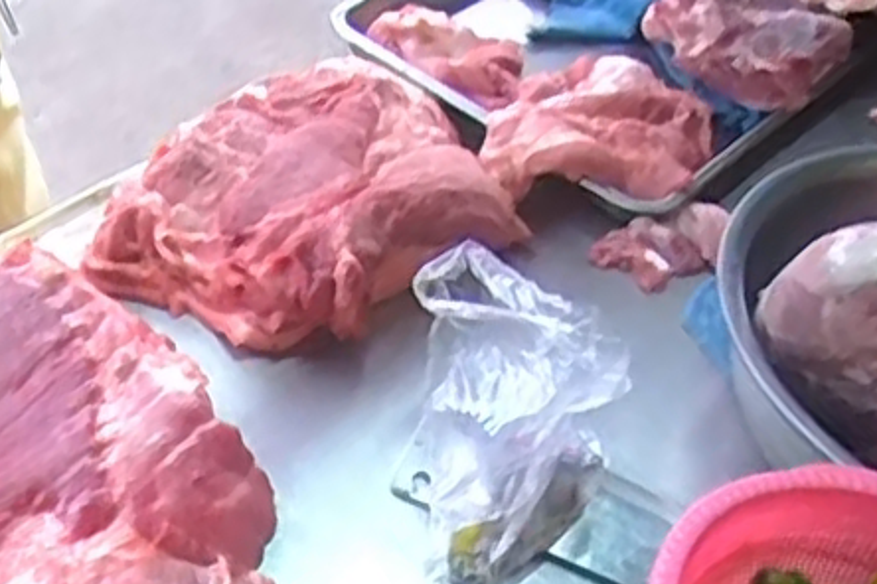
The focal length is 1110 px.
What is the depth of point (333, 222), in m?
0.862
